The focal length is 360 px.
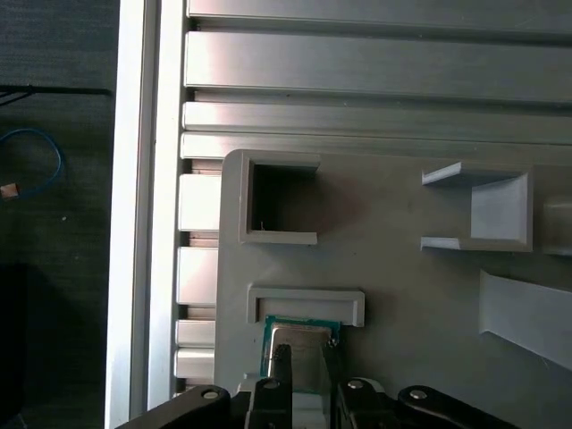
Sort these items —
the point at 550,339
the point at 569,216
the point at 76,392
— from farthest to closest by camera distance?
the point at 76,392 → the point at 569,216 → the point at 550,339

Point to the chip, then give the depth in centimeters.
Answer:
(304,351), 17.3 centimeters

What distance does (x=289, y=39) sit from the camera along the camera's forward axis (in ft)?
0.649

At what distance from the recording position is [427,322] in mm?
190

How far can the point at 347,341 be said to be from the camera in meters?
0.188

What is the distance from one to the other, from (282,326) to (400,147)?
11.7 centimetres

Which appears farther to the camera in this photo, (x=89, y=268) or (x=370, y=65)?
(x=89, y=268)

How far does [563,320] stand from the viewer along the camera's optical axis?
0.138 m

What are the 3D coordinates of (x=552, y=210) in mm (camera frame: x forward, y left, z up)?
(189, -145, 5)

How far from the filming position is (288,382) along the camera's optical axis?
116 mm

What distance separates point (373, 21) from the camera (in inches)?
7.84

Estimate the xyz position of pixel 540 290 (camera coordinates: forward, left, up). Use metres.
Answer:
(0.151, -0.110, -0.030)

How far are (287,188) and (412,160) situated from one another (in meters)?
0.069

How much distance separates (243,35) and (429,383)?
0.217 m

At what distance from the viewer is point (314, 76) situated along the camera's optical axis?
0.198 metres

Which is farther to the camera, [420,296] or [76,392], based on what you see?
[76,392]

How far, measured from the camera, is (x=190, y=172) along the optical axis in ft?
0.655
